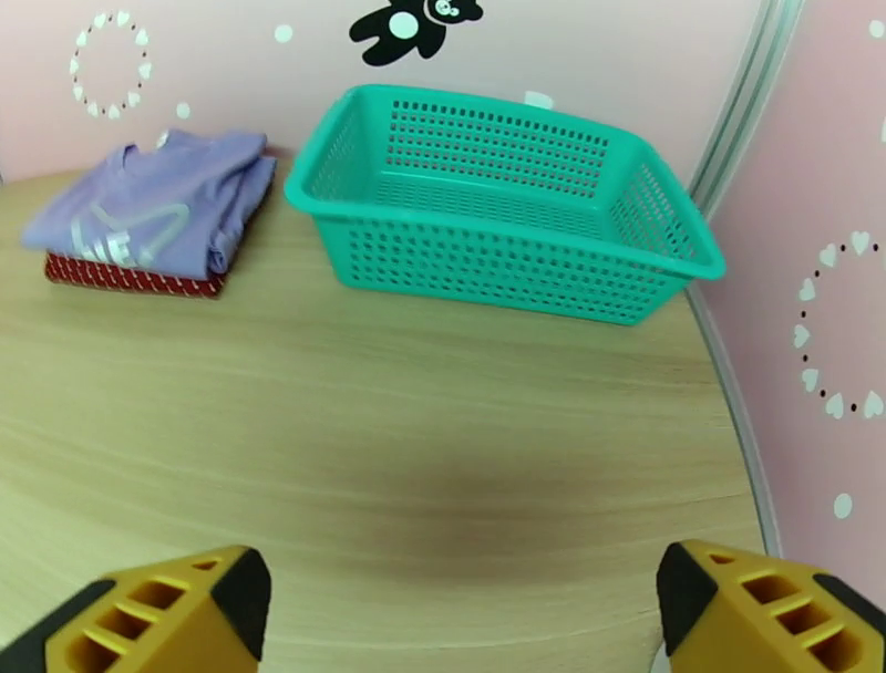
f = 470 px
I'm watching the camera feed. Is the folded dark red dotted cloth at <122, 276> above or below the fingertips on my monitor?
Above.
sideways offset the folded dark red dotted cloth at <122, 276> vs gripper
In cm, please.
Left: 29.8 centimetres.
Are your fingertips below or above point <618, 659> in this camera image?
Above.
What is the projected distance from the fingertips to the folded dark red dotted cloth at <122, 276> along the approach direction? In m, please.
0.263 metres.
